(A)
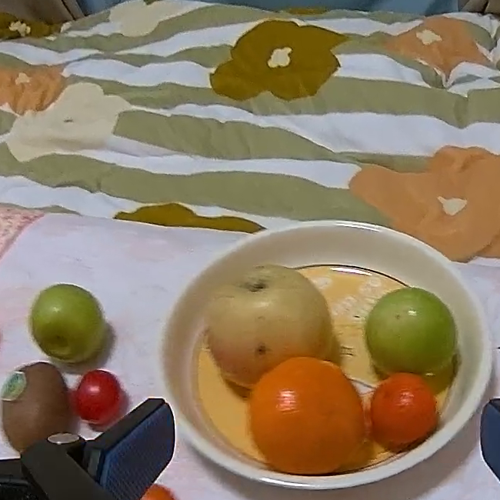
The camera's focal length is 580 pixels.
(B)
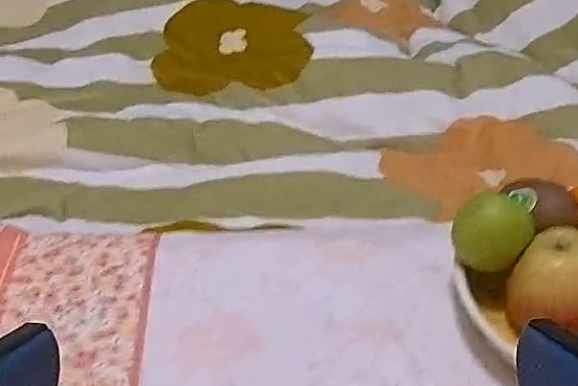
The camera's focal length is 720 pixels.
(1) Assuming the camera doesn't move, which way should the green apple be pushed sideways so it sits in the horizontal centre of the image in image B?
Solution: left
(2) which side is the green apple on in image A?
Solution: right
